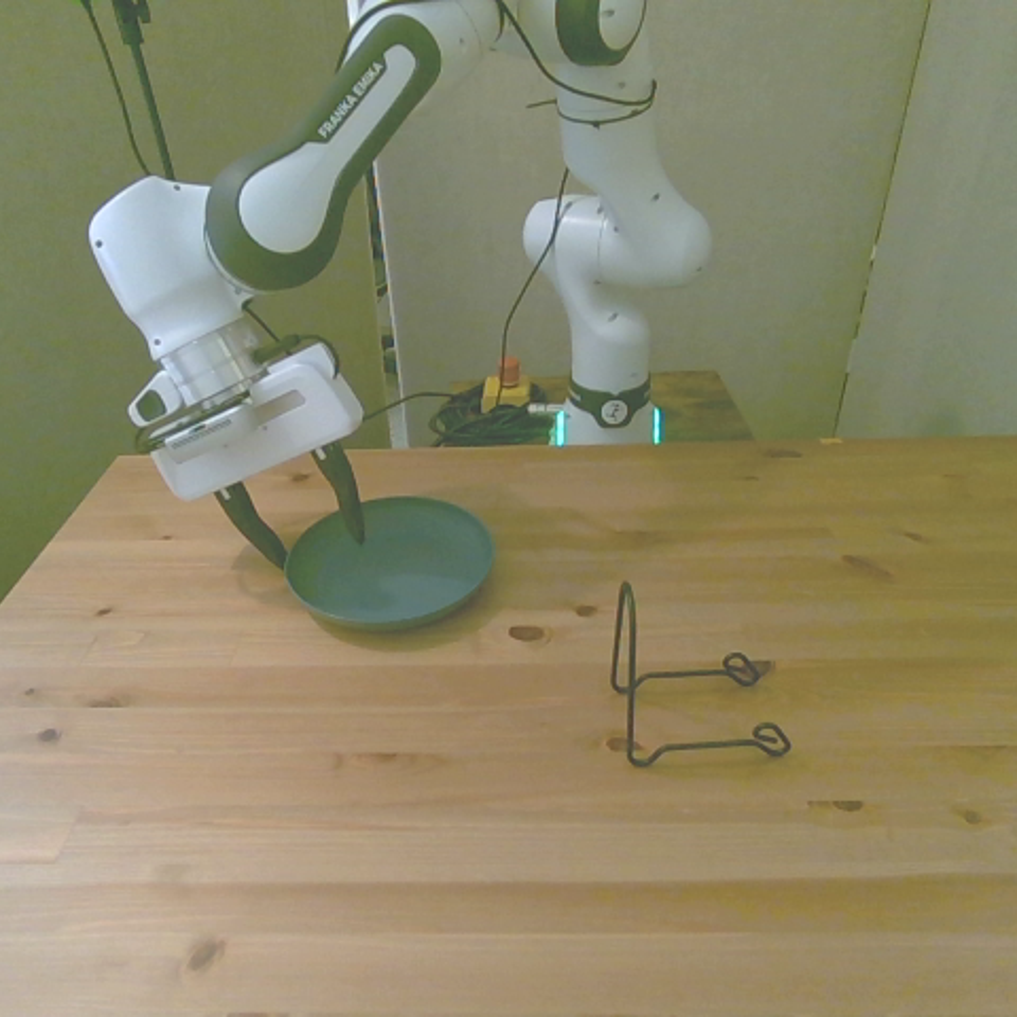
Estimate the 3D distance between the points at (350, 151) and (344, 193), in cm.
3.3
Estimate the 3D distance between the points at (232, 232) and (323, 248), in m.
0.067
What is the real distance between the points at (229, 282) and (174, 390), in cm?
10.3
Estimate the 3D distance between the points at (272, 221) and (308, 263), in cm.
4.1
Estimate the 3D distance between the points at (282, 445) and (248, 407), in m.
0.044
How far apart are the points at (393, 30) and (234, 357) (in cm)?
28.9
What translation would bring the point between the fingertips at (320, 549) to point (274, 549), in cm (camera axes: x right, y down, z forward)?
-4.5, 0.0, 0.2
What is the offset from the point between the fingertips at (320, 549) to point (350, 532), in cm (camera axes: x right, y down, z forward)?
3.3, -1.7, -2.7
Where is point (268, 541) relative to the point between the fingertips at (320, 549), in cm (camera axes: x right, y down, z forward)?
-5.0, -0.8, -0.3
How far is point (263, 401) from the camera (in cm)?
72.1
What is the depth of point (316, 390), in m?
0.704
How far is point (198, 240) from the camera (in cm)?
69.1
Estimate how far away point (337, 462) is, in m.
0.753
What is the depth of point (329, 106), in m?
0.633
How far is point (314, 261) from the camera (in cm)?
63.8
